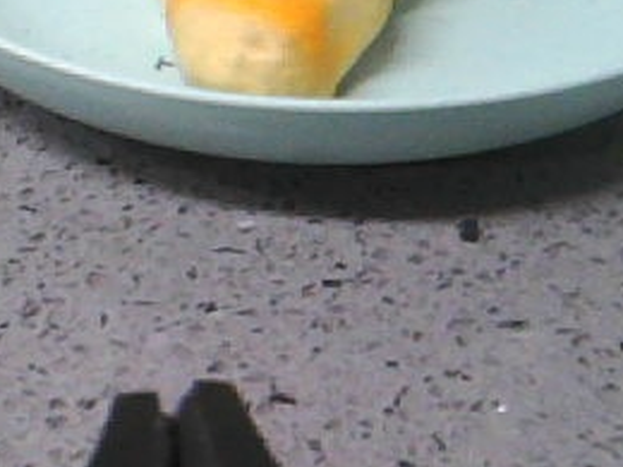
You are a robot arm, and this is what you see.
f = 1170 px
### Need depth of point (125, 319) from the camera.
Approx. 18.5 centimetres.

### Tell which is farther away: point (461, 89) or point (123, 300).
Point (461, 89).

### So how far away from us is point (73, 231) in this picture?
Approx. 19.9 centimetres.

